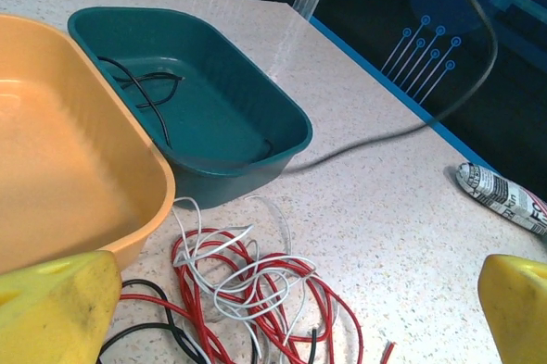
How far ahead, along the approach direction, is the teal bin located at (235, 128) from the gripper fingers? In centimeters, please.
30.6
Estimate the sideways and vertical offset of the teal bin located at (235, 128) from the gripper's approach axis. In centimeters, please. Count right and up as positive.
[-7.2, -10.2]
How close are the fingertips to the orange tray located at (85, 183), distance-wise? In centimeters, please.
25.2
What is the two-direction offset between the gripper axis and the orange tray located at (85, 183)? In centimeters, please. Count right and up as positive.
[-16.8, -8.6]
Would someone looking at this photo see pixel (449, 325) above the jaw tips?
no
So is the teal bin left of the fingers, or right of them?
left
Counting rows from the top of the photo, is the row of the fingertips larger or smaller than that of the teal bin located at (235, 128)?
larger
